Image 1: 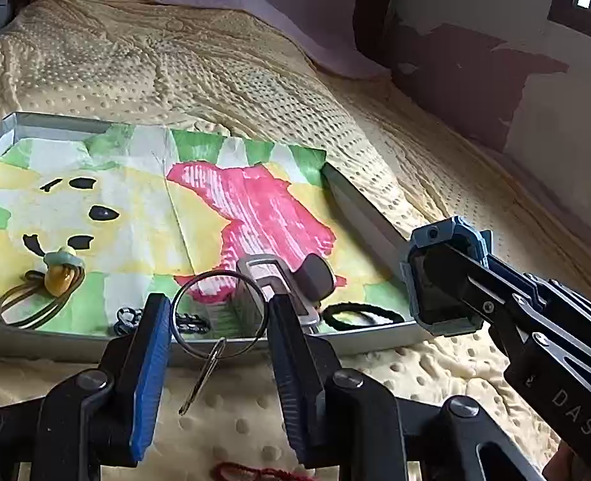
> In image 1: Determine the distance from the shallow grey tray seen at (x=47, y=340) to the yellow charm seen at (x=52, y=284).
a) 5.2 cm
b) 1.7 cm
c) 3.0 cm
a
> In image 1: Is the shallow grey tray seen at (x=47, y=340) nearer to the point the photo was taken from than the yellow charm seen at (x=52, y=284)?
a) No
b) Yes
b
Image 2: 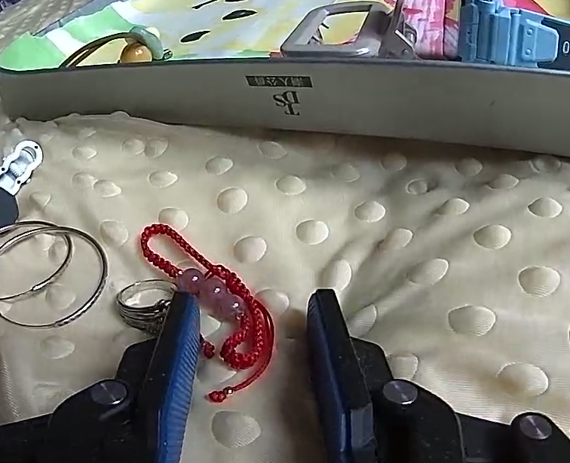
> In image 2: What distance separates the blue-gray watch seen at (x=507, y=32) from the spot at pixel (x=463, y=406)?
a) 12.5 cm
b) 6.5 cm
a
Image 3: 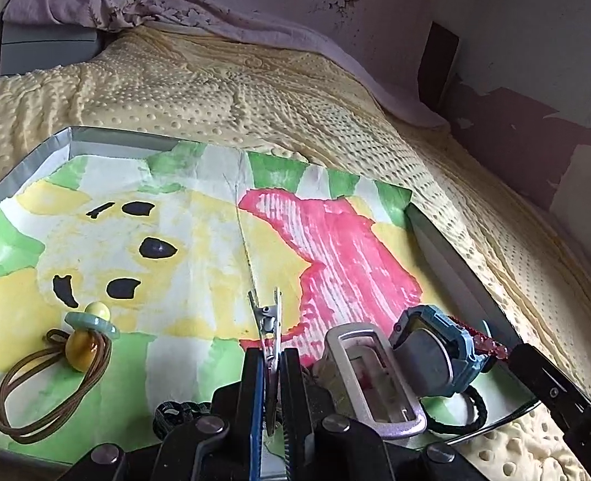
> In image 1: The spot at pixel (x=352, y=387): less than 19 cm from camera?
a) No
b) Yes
b
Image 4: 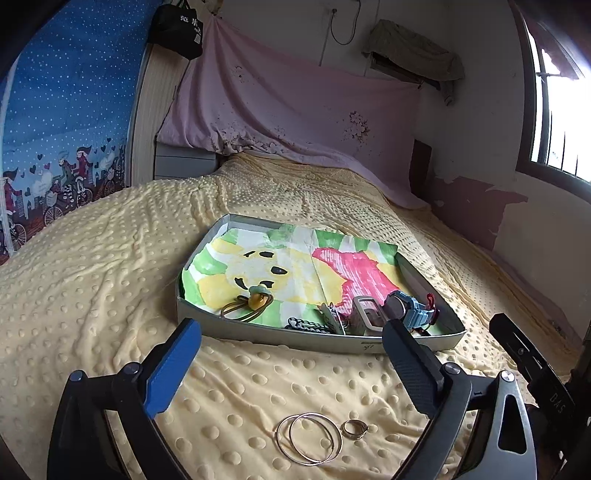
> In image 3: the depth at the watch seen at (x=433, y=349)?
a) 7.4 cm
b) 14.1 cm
b
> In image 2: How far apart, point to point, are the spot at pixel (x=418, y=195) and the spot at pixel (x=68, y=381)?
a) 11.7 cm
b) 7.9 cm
a
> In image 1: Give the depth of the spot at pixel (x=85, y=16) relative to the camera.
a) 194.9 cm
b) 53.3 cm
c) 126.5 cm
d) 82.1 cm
d
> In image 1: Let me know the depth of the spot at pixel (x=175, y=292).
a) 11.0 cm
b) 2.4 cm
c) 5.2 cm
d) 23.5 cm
d
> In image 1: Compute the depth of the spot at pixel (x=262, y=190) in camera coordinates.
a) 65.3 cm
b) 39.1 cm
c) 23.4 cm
b
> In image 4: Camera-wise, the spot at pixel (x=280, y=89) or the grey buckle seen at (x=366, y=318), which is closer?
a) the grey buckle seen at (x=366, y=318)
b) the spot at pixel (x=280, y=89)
a
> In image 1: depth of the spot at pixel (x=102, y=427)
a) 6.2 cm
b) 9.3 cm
a
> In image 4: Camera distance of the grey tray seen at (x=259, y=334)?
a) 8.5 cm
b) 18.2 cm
b
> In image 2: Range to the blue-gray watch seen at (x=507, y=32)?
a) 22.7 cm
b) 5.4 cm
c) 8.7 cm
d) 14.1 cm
d
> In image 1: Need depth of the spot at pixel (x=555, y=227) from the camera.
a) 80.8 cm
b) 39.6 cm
a
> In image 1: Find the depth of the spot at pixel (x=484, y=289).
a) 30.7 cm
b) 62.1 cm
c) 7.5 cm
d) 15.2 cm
d
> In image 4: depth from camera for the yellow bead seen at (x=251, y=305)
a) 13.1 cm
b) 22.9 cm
b
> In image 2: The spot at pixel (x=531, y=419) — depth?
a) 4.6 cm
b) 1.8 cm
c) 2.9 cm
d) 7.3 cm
d
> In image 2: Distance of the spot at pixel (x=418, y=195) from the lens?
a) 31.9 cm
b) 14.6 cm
b
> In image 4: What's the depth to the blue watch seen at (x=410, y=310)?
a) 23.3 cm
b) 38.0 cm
a
